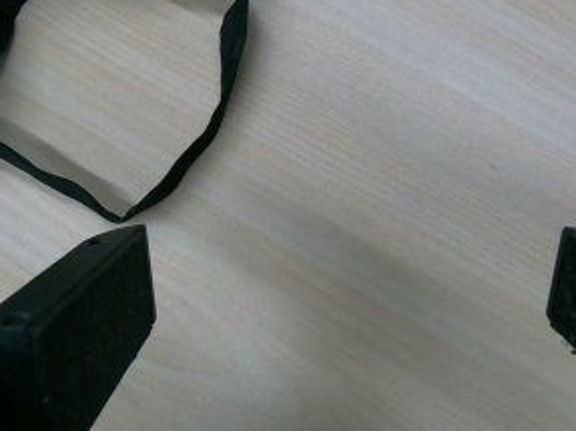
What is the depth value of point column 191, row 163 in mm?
About 163 millimeters from the camera.

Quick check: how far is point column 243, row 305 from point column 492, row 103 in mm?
They're about 116 millimeters apart.

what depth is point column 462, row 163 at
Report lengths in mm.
The camera is 153 millimeters from point column 462, row 163.

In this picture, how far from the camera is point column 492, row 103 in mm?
Close to 153 millimeters.

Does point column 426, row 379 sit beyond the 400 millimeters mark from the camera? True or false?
false

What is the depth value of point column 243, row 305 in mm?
About 159 millimeters from the camera.

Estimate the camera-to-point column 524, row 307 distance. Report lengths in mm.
147 millimeters from the camera.

